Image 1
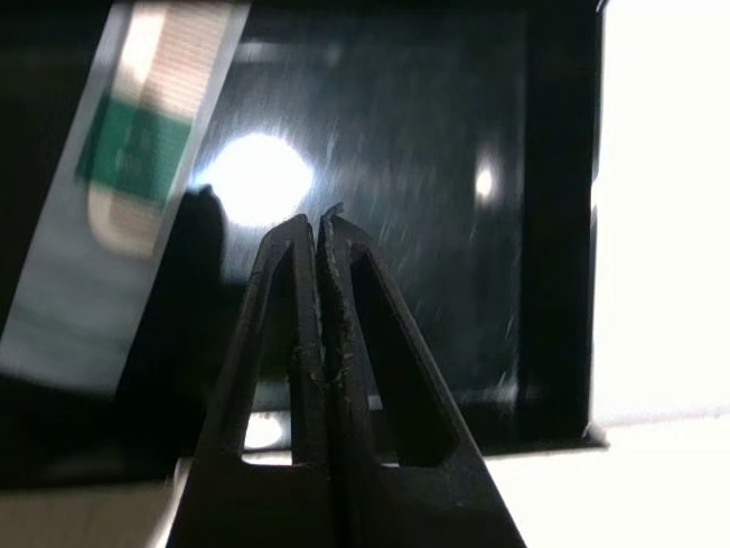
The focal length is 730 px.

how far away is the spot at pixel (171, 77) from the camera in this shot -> 22 cm
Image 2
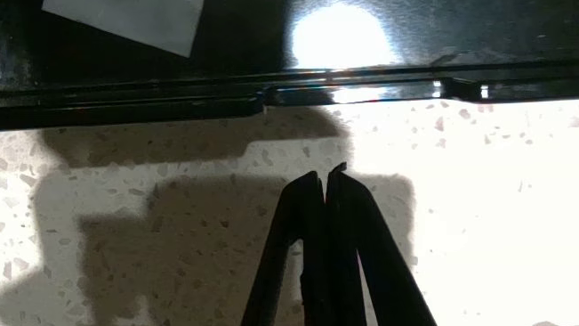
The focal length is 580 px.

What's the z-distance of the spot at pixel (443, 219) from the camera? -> 18 cm
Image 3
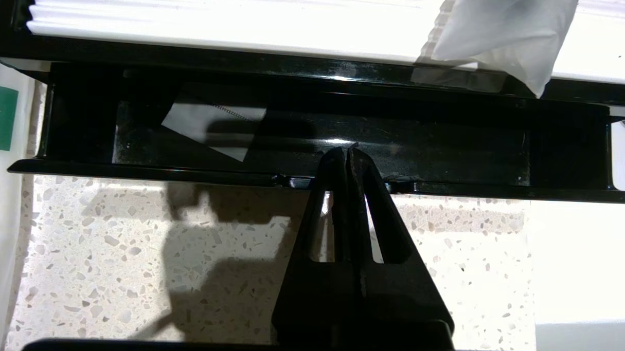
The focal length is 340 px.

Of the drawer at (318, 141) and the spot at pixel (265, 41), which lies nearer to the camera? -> the spot at pixel (265, 41)
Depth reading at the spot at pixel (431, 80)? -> 10 cm
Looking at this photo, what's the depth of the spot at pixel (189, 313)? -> 16 cm
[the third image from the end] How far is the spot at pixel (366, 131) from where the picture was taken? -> 24 cm
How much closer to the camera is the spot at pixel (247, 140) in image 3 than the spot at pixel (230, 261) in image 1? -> 9 cm
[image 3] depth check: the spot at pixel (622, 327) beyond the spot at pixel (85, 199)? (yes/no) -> yes
